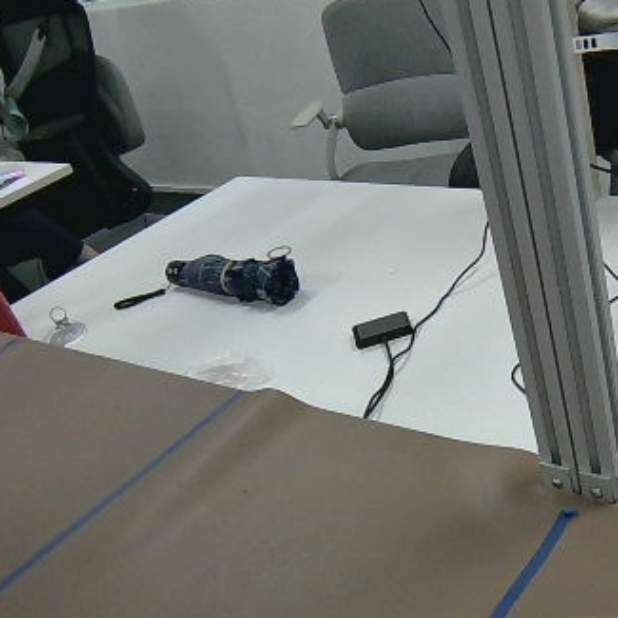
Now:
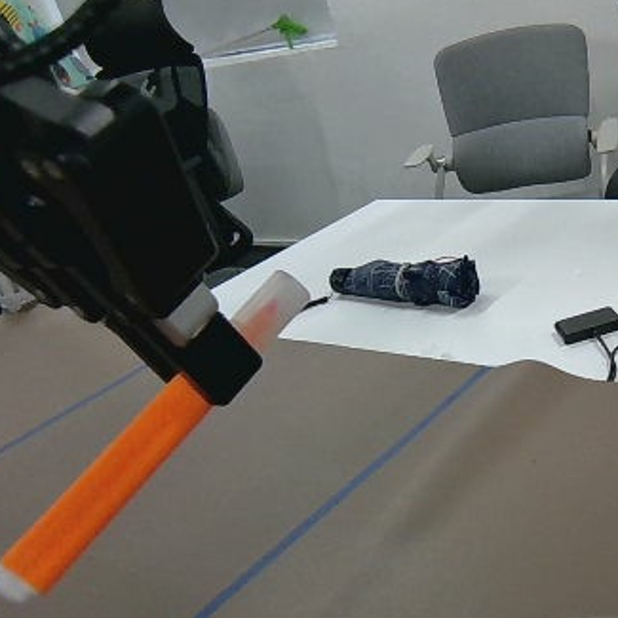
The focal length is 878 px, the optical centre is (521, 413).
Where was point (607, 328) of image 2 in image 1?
[396, 333]
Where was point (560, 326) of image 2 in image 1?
[356, 329]
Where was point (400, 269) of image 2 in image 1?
[226, 265]
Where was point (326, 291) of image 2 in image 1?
[162, 283]
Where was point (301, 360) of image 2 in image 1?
[91, 376]
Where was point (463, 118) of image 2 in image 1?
[353, 75]
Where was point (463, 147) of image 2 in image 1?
[353, 104]
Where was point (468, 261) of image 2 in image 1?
[286, 260]
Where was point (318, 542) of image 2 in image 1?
[51, 567]
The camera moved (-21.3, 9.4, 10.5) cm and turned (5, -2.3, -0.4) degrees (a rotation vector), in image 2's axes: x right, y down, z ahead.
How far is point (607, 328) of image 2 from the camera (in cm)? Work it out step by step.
Match in image 1: (396, 333)
Lens distortion: small
With the camera's turn undone = (396, 333) rotated by (-5, 2.3, 0.4) degrees = (433, 409)
Parallax in x = 433 - 607 = -174 px
Pixels from centre = 433 - 521 = -88 px
Depth = (focal length * move right - pixels from centre * move ahead) / parallax = (878 * (-21.3) - (-88) * 10.5) / (-174) = (-18701.4 - (-924)) / (-174) = -17777.4 / (-174) = 102.2 cm
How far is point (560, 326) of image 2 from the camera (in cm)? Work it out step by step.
Match in image 1: (356, 329)
Lens distortion: small
With the camera's turn undone = (356, 329) rotated by (-5, 2.3, 0.4) degrees = (393, 405)
Parallax in x = 393 - 560 = -167 px
Pixels from centre = 393 - 521 = -128 px
Depth = (focal length * move right - pixels from centre * move ahead) / parallax = (878 * (-21.3) - (-128) * 10.5) / (-167) = (-18701.4 - (-1344)) / (-167) = -17357.4 / (-167) = 103.9 cm
